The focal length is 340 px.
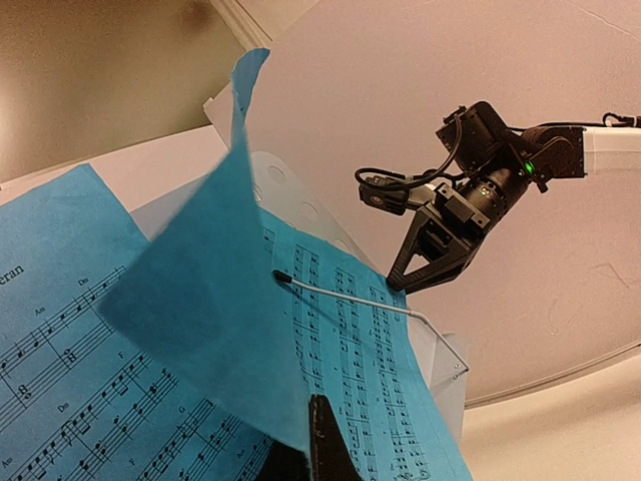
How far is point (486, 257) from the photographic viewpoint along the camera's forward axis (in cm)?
61.8

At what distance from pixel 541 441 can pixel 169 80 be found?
1.214 metres

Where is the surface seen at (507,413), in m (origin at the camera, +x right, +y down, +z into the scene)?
(0.452, 0.411, 0.621)

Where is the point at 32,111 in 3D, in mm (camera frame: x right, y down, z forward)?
(-521, -230, 459)

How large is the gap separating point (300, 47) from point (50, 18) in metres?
0.619

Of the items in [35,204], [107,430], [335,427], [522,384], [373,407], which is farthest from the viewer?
[522,384]

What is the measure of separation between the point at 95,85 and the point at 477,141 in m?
0.744

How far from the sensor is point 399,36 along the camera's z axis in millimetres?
520

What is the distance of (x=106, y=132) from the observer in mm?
591

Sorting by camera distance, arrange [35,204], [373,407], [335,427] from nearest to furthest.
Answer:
[335,427] < [35,204] < [373,407]

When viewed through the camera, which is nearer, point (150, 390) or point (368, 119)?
point (150, 390)

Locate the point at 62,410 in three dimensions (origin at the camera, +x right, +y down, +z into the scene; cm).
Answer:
(-10.0, 7.0, 9.8)

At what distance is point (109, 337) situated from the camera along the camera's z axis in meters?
0.129

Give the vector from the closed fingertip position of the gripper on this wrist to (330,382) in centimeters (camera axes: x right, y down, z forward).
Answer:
(1.2, 4.3, 11.4)

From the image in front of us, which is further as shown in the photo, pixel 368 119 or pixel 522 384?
pixel 522 384

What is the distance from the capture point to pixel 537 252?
1.863 ft

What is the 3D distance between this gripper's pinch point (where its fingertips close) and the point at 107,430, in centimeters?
8.9

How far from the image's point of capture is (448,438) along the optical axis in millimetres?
219

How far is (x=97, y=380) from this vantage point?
11.6cm

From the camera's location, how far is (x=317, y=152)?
2.201 ft

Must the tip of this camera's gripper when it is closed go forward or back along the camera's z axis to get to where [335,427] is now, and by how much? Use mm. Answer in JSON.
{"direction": "back", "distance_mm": 20}

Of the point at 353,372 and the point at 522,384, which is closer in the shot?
the point at 353,372

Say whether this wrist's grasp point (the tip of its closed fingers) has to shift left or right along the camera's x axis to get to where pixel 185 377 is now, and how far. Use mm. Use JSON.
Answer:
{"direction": "left", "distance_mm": 60}

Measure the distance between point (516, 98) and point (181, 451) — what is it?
0.634 m

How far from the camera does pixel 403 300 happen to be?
316 millimetres

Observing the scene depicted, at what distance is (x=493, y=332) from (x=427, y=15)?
65.6 centimetres

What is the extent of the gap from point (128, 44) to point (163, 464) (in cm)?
94.1
